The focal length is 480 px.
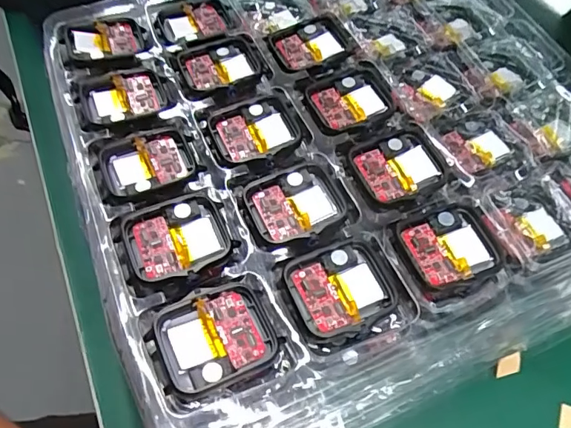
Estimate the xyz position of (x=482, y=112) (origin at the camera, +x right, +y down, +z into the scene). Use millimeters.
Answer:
(109, -57, 268)

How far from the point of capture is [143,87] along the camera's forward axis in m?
0.260

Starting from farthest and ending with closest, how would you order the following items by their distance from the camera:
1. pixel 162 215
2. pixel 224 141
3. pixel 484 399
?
pixel 484 399
pixel 224 141
pixel 162 215

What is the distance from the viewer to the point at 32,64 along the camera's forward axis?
0.454 metres

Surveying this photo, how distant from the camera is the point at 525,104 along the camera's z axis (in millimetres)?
280

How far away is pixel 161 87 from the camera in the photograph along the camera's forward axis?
0.263 metres

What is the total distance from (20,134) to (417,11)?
1.169 m

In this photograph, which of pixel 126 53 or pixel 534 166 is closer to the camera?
pixel 534 166

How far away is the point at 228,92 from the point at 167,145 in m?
0.045

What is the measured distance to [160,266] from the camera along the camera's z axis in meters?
0.203

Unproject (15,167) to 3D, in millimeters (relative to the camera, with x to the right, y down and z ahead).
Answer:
(-630, -108, 1128)

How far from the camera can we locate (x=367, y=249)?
0.214 meters

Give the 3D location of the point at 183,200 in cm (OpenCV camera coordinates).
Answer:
(-4.6, -0.6, 21.8)

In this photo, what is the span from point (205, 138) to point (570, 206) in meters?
0.188

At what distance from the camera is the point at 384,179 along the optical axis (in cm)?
23.1

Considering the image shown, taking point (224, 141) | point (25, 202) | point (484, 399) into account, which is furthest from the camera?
point (25, 202)

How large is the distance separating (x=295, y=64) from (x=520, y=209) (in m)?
0.145

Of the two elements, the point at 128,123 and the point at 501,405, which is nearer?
the point at 128,123

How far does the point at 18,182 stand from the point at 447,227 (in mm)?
1147

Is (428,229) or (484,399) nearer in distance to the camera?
(428,229)

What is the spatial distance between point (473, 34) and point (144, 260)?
9.47 inches

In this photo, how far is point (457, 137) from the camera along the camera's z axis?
26.5 centimetres

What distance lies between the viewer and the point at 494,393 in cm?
27.6
